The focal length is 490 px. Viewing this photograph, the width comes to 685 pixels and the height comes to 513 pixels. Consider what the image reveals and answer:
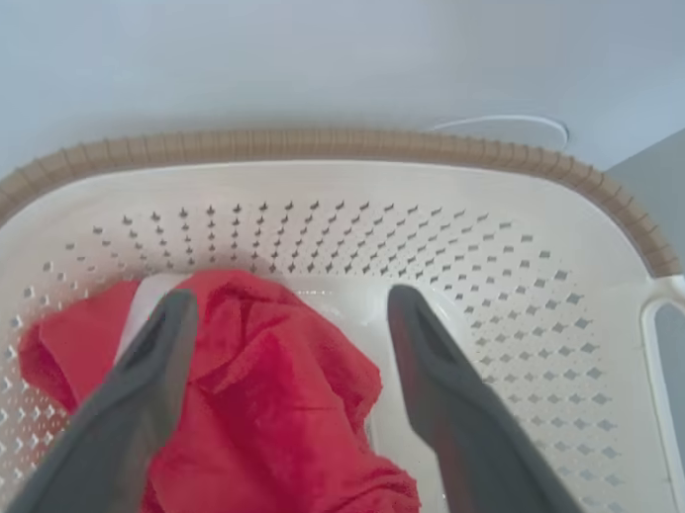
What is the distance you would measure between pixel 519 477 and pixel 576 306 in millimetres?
182

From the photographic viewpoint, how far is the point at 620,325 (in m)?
0.208

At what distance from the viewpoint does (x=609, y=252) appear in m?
0.206

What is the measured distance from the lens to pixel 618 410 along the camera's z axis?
209 mm

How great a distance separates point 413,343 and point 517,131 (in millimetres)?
225

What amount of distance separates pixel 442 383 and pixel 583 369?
0.579 ft

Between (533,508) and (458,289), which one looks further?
(458,289)

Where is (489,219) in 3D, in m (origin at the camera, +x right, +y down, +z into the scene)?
(0.069, -0.017, 0.235)

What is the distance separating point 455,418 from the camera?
0.232ft

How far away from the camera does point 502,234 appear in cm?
24.0

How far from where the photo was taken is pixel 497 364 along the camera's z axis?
26.4 centimetres

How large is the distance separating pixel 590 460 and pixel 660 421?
3.7 cm

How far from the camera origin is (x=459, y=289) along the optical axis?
277 mm

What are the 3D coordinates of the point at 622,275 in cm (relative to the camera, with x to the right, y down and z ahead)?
(11.2, 0.8, 20.4)

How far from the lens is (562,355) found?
23.3cm

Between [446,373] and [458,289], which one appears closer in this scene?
[446,373]

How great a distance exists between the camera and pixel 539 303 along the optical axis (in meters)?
0.240

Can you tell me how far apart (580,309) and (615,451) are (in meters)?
0.060

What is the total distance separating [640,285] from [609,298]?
0.016 m

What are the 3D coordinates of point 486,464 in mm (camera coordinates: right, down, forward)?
(19, 28, 66)
